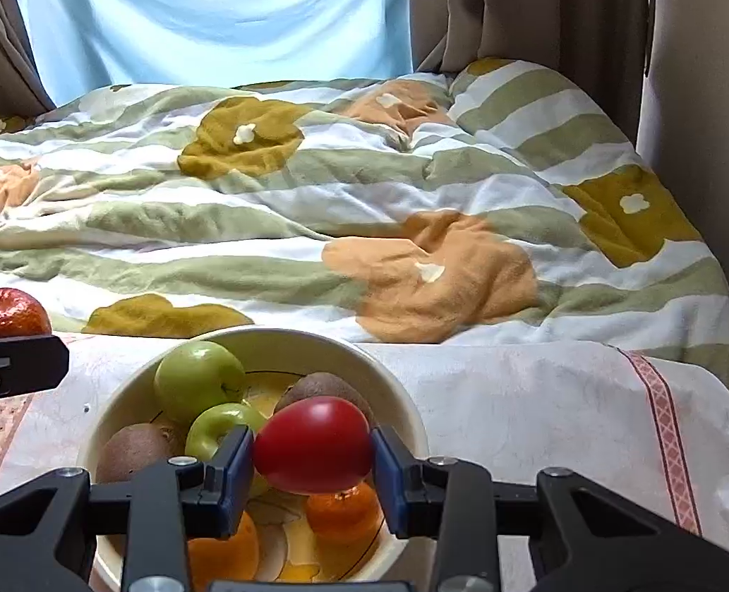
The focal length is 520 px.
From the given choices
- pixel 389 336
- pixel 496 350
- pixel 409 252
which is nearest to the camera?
pixel 496 350

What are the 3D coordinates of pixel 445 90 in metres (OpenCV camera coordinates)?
(0.193, -0.468, 1.134)

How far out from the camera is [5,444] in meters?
0.307

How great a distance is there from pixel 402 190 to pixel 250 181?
256mm

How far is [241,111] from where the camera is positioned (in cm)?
97.0

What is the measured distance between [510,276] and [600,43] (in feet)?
2.828

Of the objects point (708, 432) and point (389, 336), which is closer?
point (708, 432)

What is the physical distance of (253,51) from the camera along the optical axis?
1358 millimetres

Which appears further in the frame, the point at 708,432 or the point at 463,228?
the point at 463,228

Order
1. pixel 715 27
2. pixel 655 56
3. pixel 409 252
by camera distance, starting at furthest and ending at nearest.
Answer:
pixel 655 56 → pixel 715 27 → pixel 409 252

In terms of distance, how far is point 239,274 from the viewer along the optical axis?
689 mm

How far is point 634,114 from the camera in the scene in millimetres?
1194

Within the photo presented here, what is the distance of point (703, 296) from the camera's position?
1.855 feet

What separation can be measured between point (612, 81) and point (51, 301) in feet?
4.401

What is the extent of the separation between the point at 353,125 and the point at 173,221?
0.347m

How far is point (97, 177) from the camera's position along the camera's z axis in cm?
91.1

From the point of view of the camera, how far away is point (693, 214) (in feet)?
3.317

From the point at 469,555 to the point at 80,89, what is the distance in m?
1.766

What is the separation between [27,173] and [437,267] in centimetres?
87.3

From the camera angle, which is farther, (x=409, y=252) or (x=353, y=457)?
(x=409, y=252)

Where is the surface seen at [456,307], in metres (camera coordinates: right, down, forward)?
(0.114, 0.013, 0.643)

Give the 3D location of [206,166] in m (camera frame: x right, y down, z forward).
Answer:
(-0.280, -0.236, 0.898)

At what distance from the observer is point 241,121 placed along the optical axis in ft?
3.109
